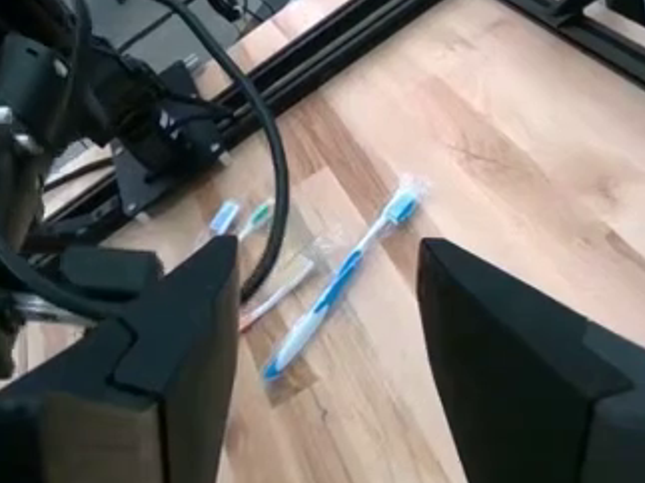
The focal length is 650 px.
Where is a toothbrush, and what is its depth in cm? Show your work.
Position in the image: (398, 210)
Edges: (267, 379), (414, 190)
Span in pixels = sqrt((414 - 267)^2 + (379 - 190)^2) = 239 px
Actual span: about 18.5 cm
Depth = focal length * actual span / span in pixels = 650 * 18.5 / 239 = 50.3 cm
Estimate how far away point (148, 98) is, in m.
0.638
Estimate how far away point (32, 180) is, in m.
0.246
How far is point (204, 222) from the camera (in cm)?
63.3
